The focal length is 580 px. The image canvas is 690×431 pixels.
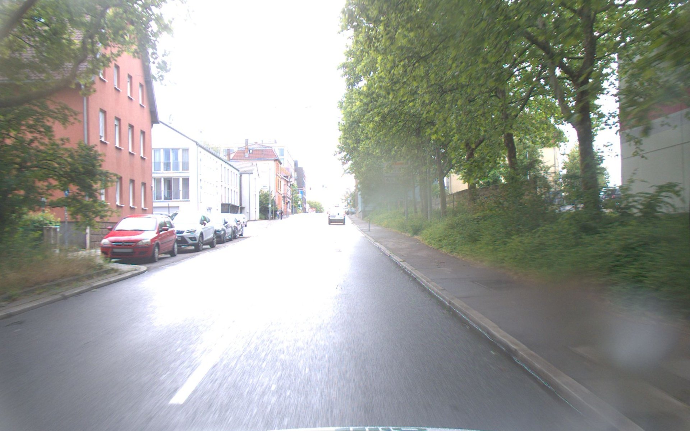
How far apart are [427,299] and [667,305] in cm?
402

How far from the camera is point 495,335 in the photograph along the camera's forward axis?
724cm

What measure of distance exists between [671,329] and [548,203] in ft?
36.5

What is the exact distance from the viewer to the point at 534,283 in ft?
36.7

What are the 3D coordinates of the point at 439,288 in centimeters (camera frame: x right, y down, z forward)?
(173, 143, 1135)

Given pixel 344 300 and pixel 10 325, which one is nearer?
pixel 10 325

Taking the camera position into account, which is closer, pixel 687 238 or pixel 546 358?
pixel 546 358

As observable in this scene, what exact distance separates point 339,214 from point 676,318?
2476 inches

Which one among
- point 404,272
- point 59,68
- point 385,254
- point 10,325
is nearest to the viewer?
point 10,325

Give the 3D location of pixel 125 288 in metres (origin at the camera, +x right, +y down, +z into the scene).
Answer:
(-4.52, 1.47, 11.66)

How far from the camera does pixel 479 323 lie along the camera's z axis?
808cm

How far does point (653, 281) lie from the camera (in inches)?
296

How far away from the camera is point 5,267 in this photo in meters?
9.75

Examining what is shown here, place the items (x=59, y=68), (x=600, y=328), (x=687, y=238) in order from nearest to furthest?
(x=600, y=328) < (x=687, y=238) < (x=59, y=68)

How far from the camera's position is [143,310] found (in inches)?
358

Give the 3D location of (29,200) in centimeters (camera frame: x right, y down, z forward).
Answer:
(-640, -22, 1157)

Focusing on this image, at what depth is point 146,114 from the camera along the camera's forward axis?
35617mm

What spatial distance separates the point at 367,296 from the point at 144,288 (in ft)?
15.0

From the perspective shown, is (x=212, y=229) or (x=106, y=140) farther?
(x=106, y=140)

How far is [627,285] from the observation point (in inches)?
338

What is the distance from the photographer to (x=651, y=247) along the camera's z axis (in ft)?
29.8

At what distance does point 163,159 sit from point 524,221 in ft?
159

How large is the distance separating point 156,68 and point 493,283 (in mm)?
10990
